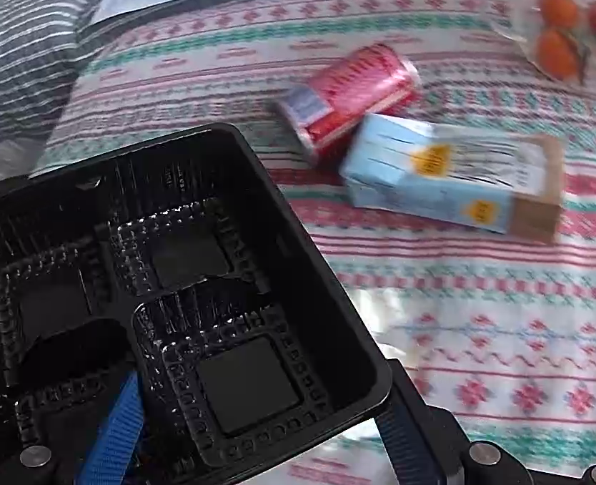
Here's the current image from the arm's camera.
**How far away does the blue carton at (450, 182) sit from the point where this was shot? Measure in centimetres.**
approximately 21.0 cm

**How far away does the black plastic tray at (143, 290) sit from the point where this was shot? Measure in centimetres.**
approximately 13.3 cm

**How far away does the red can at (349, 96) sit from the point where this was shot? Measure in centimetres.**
approximately 24.9 cm

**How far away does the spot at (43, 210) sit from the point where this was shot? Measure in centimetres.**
approximately 12.8 cm

